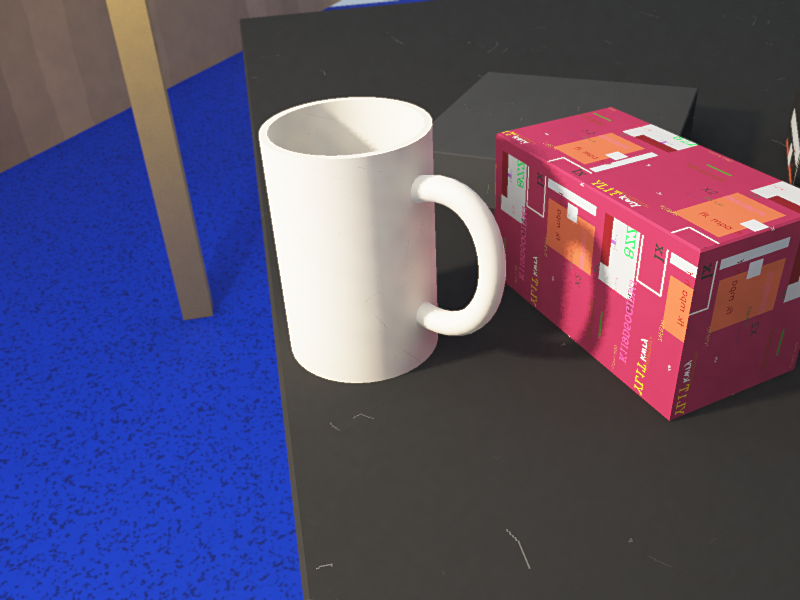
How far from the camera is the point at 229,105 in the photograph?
3.13 metres

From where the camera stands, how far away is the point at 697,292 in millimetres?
261

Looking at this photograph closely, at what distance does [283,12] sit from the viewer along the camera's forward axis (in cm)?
412.2

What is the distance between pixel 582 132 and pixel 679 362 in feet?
0.39

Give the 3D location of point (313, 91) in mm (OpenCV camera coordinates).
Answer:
(-73, -175, 651)

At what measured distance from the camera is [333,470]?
279 mm

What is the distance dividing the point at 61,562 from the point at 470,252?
43.73 inches

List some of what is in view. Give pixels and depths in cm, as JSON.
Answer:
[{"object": "mug", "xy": [368, 237], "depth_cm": 28.4}]

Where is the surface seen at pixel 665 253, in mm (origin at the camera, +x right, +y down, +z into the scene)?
(92, -16, 267)

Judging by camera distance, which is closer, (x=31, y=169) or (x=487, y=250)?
(x=487, y=250)

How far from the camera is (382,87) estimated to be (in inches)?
25.63

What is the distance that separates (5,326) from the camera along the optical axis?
1.83m

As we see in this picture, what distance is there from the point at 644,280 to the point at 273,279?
190 millimetres

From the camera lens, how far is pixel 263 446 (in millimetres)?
1446

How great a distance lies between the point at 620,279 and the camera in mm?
294

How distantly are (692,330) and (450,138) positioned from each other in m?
0.23

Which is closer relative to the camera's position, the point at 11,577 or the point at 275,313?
the point at 275,313

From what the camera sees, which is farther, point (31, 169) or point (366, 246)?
point (31, 169)
